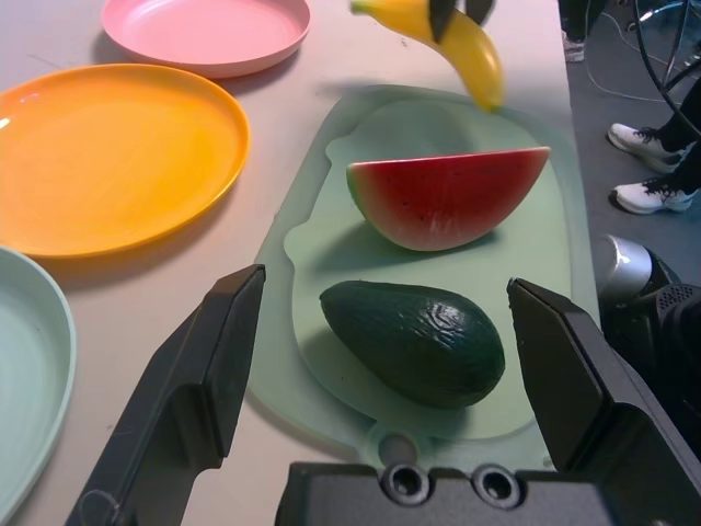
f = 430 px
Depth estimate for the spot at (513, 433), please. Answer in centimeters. Approx. 22.2 centimeters.
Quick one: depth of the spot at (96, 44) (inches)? Approx. 16.2 inches.
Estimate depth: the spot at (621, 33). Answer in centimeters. Approx. 224.1 centimeters.
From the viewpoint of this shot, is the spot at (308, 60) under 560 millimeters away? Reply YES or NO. YES.
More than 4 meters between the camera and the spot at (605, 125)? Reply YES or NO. NO.
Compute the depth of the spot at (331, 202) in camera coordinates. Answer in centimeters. Approx. 31.3 centimeters.
